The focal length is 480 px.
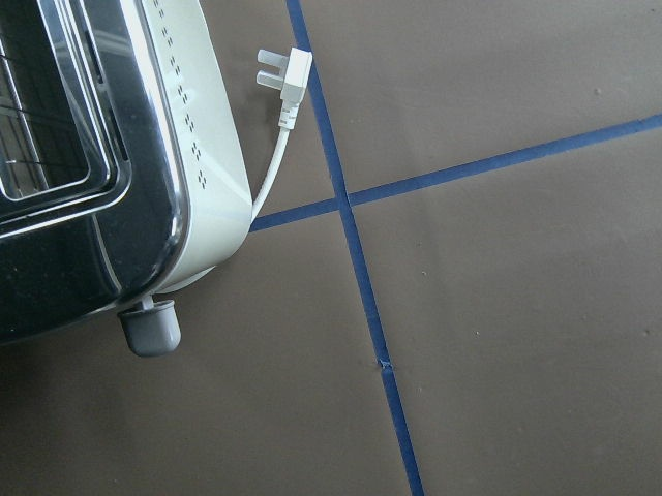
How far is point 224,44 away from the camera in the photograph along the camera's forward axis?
0.358m

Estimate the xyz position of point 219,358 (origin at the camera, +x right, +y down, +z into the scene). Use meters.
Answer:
(-0.088, 0.084, 0.378)

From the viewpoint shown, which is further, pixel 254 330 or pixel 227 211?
pixel 254 330

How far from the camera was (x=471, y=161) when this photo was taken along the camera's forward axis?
0.364 metres

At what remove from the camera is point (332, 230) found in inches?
14.54

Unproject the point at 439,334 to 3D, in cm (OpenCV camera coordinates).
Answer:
(8.4, 6.5, 37.5)

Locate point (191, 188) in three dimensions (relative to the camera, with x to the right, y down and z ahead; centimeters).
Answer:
(-5.9, -2.6, 20.4)

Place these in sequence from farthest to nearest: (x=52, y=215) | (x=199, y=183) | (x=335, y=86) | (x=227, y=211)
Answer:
(x=335, y=86), (x=227, y=211), (x=199, y=183), (x=52, y=215)

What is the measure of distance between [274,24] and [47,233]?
0.797ft

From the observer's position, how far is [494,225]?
0.367 m

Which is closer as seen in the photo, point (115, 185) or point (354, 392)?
point (115, 185)

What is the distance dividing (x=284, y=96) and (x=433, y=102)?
0.112 meters

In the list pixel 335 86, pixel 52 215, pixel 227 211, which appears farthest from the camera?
pixel 335 86

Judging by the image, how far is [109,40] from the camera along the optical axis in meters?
0.185

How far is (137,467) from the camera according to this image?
0.386 meters

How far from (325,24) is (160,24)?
0.175m

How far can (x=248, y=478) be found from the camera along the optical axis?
386mm

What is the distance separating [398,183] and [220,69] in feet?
0.519

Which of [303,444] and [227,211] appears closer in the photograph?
[227,211]

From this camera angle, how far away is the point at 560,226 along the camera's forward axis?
0.367 meters

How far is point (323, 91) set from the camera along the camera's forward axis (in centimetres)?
36.1

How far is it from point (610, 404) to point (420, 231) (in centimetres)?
20.4

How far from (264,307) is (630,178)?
0.296 metres
